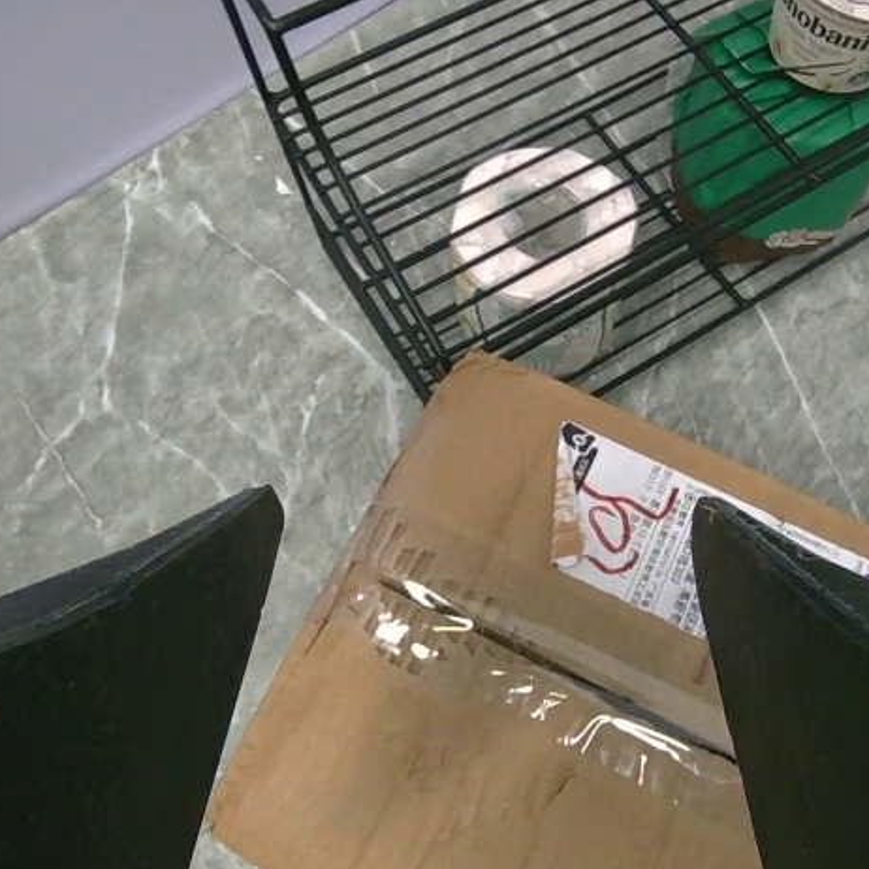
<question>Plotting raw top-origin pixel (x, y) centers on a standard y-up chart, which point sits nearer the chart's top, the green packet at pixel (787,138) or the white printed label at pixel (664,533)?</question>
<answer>the white printed label</answer>
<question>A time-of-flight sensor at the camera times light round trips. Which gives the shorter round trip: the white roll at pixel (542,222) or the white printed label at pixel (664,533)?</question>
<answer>the white printed label</answer>
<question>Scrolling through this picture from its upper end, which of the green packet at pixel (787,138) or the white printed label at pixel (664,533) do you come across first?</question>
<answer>the green packet</answer>
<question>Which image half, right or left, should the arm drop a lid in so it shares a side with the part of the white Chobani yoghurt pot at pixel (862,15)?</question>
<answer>right</answer>
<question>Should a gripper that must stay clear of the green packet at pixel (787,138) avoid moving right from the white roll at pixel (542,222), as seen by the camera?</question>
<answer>yes</answer>
